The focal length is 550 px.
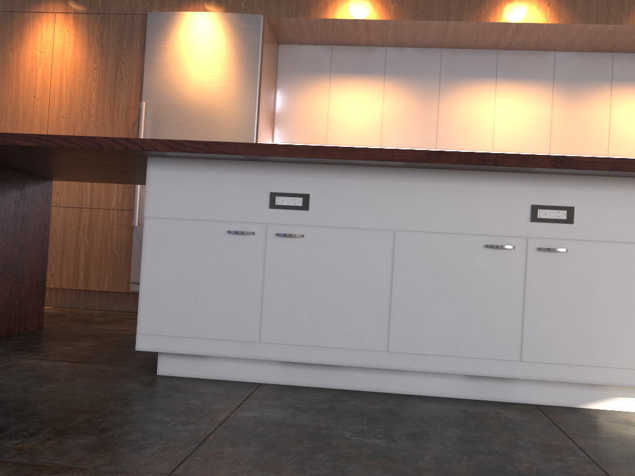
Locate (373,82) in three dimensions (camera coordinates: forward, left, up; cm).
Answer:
(487, -29, 149)

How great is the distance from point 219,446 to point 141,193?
10.9ft

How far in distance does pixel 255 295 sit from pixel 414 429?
2.77ft

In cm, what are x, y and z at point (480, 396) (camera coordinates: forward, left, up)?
(220, -56, -59)

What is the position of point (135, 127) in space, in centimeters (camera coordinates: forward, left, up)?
(448, 168, 100)

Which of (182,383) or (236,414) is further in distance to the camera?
(182,383)

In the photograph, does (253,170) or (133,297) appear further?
(133,297)

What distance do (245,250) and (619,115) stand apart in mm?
3888

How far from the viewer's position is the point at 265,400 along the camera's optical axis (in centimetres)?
200

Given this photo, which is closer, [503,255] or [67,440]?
[67,440]

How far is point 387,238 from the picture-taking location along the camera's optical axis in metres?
2.19

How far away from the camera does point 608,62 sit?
186 inches

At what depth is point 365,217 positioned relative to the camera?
7.20 ft

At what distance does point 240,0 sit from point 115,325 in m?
2.72

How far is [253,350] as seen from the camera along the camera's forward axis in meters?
2.22

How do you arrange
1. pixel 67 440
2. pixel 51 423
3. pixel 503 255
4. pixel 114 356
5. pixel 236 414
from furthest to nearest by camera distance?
pixel 114 356
pixel 503 255
pixel 236 414
pixel 51 423
pixel 67 440

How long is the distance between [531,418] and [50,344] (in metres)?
2.38

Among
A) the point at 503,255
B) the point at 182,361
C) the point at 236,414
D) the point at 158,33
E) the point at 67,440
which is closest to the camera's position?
the point at 67,440

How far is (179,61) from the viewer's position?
439 centimetres

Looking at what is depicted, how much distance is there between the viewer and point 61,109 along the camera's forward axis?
14.9ft

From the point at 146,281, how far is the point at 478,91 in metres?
3.57

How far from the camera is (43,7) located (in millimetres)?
4561

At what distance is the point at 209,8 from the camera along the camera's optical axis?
175 inches
